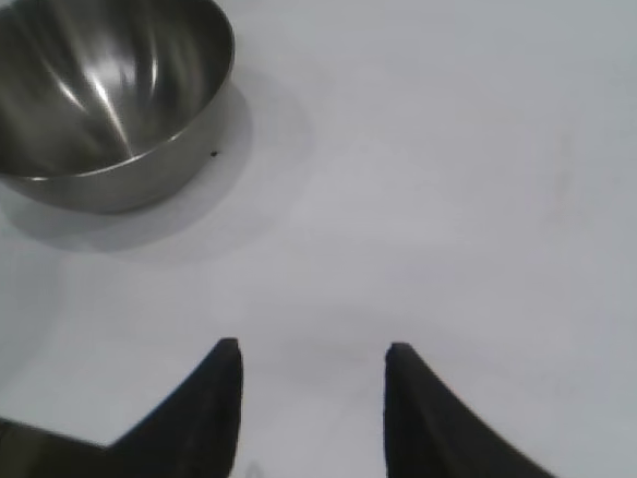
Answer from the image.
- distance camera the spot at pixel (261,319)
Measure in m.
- 0.296 m
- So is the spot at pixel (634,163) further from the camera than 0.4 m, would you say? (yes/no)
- no
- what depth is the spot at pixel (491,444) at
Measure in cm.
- 8.4 cm
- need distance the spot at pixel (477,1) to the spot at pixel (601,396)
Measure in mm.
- 308 mm
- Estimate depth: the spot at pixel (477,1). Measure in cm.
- 43.4 cm
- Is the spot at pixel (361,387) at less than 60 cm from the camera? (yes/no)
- yes
